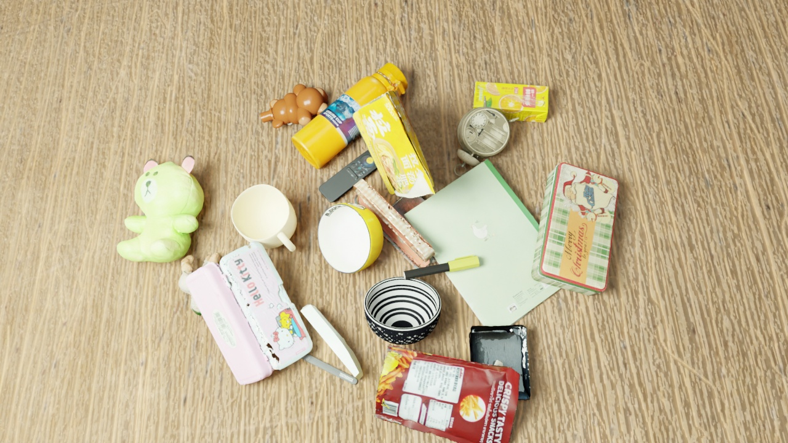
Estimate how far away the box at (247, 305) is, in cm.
88.4
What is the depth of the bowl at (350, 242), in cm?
94.6
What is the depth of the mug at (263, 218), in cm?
95.8
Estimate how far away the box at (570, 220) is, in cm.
93.2
